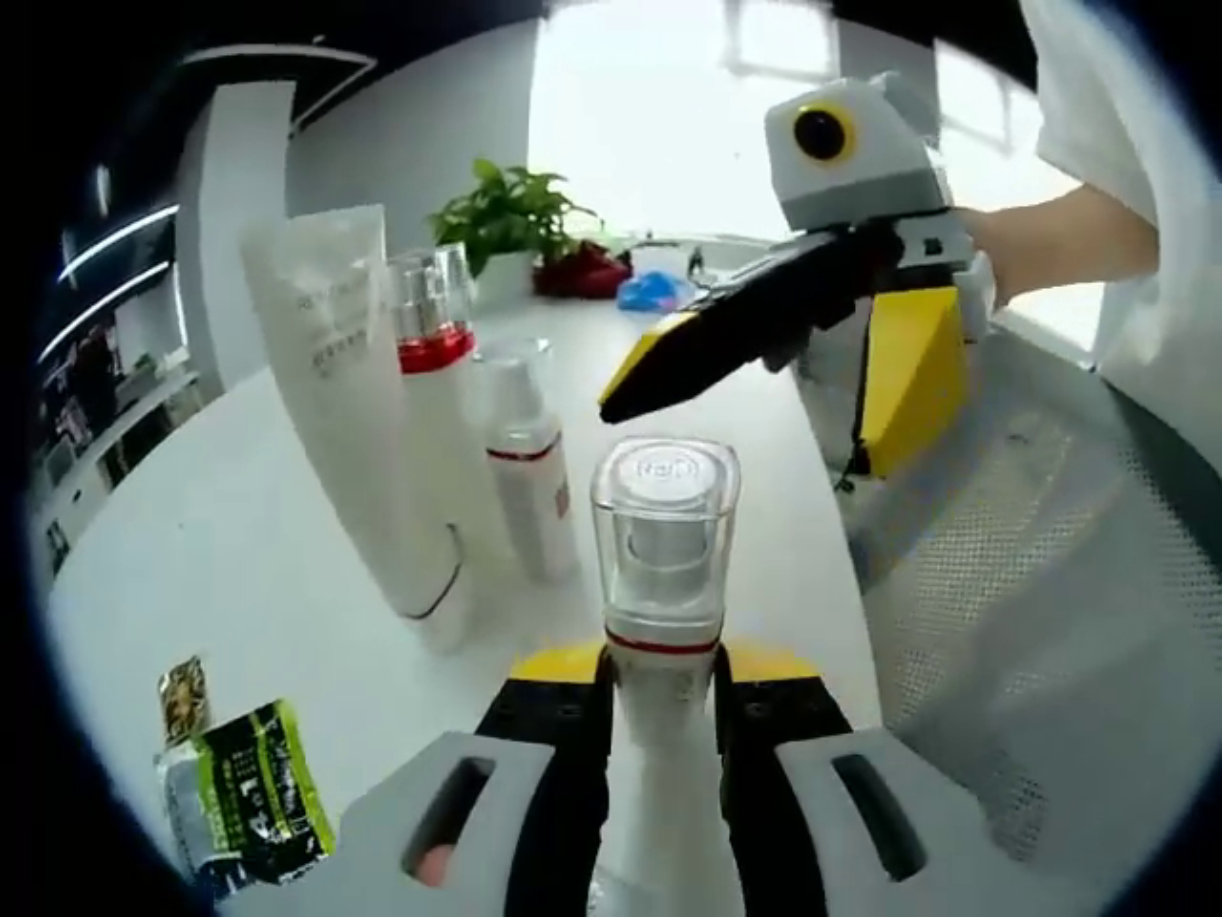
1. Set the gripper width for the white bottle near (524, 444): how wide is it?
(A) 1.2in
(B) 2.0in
A
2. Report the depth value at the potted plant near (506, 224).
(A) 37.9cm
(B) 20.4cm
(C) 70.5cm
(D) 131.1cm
C
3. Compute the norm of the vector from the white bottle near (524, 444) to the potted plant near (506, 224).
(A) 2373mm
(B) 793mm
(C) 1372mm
B
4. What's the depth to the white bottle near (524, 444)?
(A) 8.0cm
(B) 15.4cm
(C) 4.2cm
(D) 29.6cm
B
